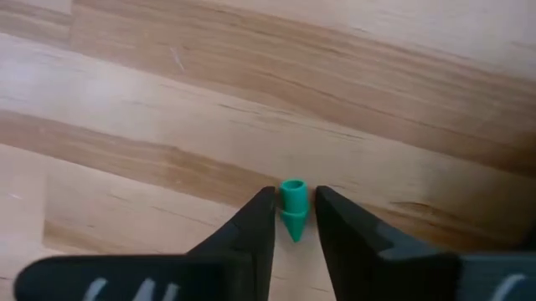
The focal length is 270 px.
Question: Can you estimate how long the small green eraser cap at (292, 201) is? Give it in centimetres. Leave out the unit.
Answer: 2.4

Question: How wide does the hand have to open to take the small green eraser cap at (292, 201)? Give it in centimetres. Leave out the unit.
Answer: 1.0

